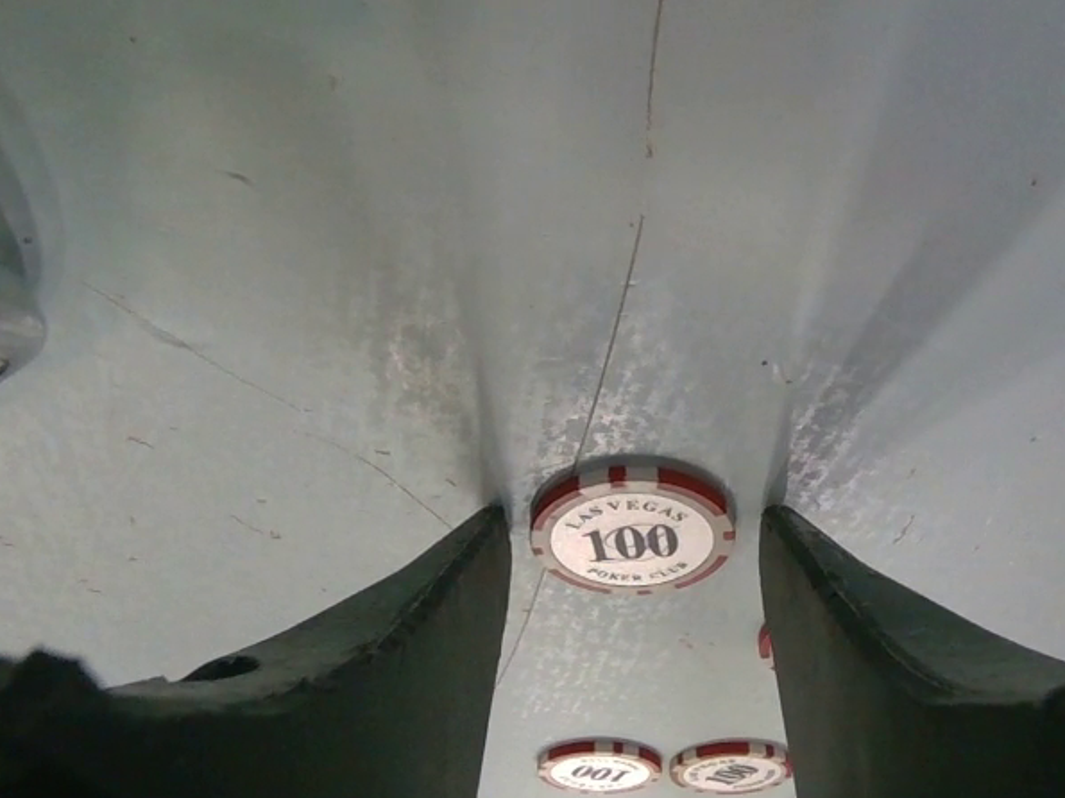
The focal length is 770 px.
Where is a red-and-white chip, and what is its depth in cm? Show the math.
Pixel: (630, 521)
Edge pixels: (532, 529), (732, 529)
Size in the image = 732 - 532 = 200 px
Physical size ≈ 3.8 cm
Depth = focal length · physical size / size in the image = 770 · 3.8 / 200 = 14.6 cm
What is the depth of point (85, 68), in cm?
8.5
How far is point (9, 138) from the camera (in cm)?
9.1
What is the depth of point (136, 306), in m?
0.110
